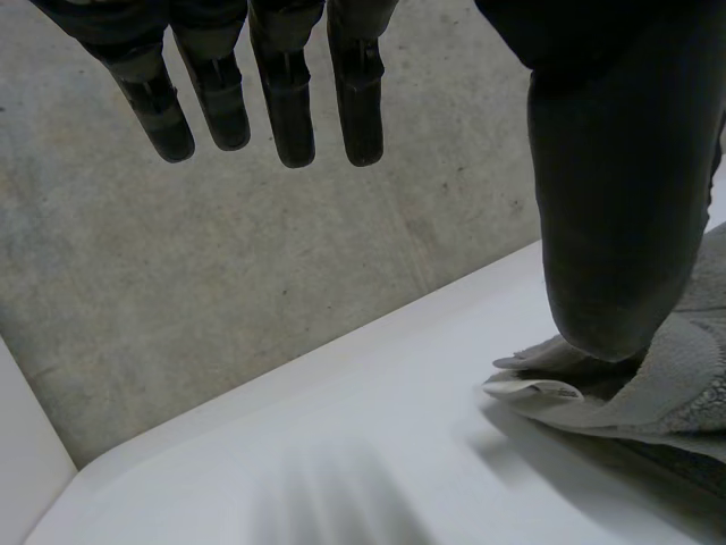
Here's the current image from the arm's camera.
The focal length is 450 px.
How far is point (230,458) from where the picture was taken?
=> Approximately 44.4 cm
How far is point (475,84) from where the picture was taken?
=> Approximately 73.8 cm
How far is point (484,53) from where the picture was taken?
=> Approximately 73.9 cm
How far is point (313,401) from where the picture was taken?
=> Approximately 50.2 cm
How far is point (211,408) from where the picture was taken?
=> Approximately 61.2 cm
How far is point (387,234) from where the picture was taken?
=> Approximately 71.3 cm
